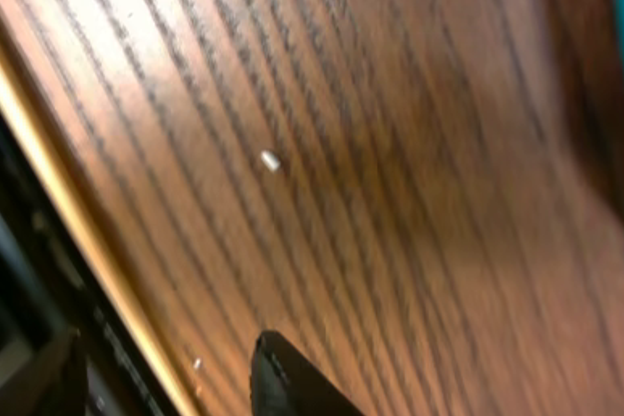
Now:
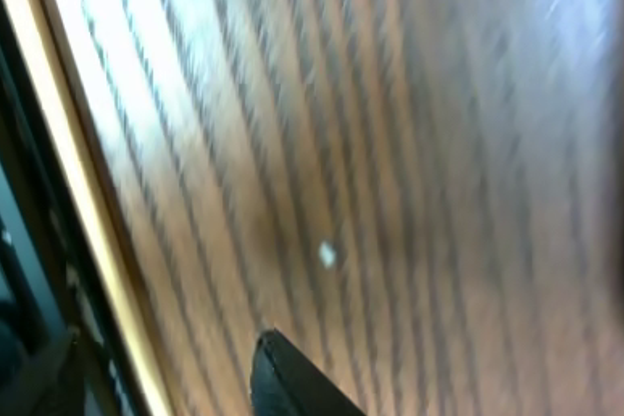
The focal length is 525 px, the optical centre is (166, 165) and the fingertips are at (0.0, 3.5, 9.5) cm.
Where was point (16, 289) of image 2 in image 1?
out of view
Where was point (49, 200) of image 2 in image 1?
[0, 152]
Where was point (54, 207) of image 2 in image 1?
[6, 157]
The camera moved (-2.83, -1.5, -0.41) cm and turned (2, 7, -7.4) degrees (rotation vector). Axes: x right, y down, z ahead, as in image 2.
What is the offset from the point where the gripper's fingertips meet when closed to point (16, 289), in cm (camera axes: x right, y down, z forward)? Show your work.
Same point in image 1: out of view, so can't triangulate
Depth ~ 13.4 cm
Right of the camera = (x - centre x) * depth / focal length = (16 - 166) * 13.4 / 525 = -3.8 cm
Down from the camera = (y - centre y) * depth / focal length = (289 - 165) * 13.4 / 525 = 3.2 cm
Offset = (right, down, depth) - fingertips = (-3.8, 3.2, 13.4) - (0.0, 3.5, 9.5) = (-3.8, -0.3, 3.9) cm
Between the fingers? no
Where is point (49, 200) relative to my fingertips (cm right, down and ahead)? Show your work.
Same point in image 1: (0, 152)
Lens distortion: small
With the camera's turn undone = (0, 152) rotated by (-2, -7, 7.4) degrees = (-71, 144)
Parallax in x = -71 - 49 = -120 px
Pixels from centre = -71 - 166 = -237 px
Depth = (focal length * move right - pixels from centre * move ahead) / parallax = (525 * (-2.83) - (-237) * (-0.41)) / (-120) = (-1485.75 - 97.17) / (-120) = -1582.92 / (-120) = 13.2 cm
Right of the camera = (x - centre x) * depth / focal length = (49 - 166) * 13.2 / 525 = -2.9 cm
Down from the camera = (y - centre y) * depth / focal length = (200 - 165) * 13.2 / 525 = 0.9 cm
Offset = (right, down, depth) - fingertips = (-2.9, 0.9, 13.2) - (0.0, 3.5, 9.5) = (-2.9, -2.6, 3.7) cm
Between the fingers? no
